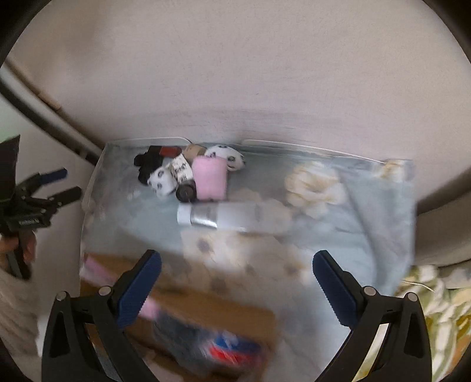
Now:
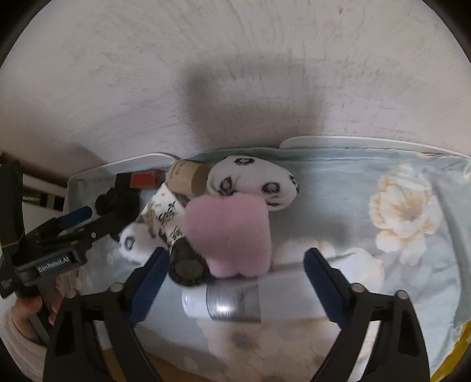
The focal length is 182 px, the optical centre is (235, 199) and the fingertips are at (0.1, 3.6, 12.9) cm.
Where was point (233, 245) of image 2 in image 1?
[208, 182]
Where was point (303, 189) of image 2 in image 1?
[250, 166]
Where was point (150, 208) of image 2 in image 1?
[171, 165]
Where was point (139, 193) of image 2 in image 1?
[163, 158]
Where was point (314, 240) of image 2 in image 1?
[251, 190]
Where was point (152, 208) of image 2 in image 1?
[172, 165]
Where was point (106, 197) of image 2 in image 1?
[143, 156]
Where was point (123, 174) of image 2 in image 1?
[155, 146]
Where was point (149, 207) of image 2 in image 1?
[171, 164]
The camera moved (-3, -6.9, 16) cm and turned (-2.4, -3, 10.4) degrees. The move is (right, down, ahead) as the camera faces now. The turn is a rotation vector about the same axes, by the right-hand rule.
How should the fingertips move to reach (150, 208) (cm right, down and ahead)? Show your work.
In image 1: (171, 165)
Lens distortion: too large to triangulate
Depth by eye ≈ 16.7 cm
Right of the camera ≈ -8.5 cm
Down from the camera ≈ 1.0 cm
From the fingertips = (right, down, depth) - fingertips = (-8.5, 1.0, 16.7) - (0.1, 3.6, 12.9) = (-8.6, -2.6, 3.8) cm
If I closed now, would that point be between the fingertips? no
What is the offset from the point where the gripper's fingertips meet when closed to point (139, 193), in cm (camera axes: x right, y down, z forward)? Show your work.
In image 1: (163, 158)
Lens distortion: too large to triangulate
Depth by eye ≈ 21.3 cm
Right of the camera ≈ -12.5 cm
Down from the camera ≈ -0.7 cm
From the fingertips = (right, down, depth) - fingertips = (-12.5, -0.7, 21.3) - (0.1, 3.6, 12.9) = (-12.6, -4.3, 8.4) cm
If I closed now, would that point be between the fingertips? no
